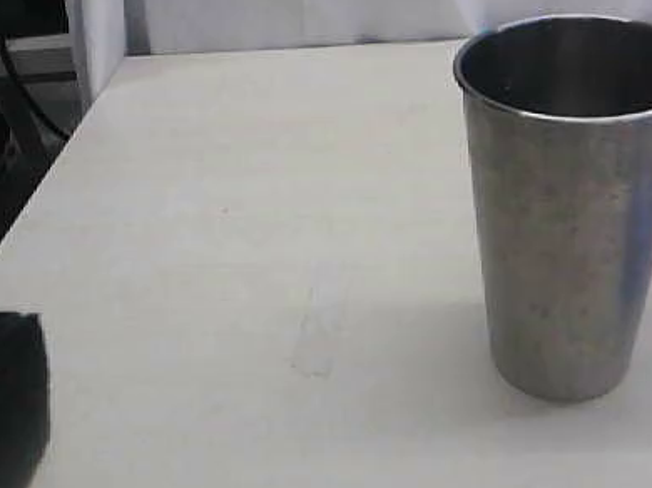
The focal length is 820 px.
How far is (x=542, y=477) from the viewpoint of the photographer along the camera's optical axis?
12.63 inches

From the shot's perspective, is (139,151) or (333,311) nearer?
(333,311)

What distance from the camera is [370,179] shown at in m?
0.51

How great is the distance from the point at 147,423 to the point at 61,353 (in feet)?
0.23

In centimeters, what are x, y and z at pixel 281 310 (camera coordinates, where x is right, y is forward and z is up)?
(-2.2, 41.9, -3.3)

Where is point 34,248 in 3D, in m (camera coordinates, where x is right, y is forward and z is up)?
(-0.166, 0.489, -0.002)

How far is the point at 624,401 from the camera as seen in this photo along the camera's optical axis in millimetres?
344

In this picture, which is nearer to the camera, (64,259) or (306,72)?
(64,259)

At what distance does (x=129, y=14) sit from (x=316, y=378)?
1.343ft

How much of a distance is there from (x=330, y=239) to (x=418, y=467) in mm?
162

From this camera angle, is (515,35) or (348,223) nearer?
(515,35)

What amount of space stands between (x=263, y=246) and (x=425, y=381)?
13.9 cm

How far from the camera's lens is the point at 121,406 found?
38.1 cm

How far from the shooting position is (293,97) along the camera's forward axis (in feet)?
1.99

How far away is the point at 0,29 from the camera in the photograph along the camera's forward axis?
757 millimetres

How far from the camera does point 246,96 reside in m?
0.62

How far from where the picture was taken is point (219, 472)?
0.34m

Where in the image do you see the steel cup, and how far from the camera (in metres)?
[580,208], 0.277 metres
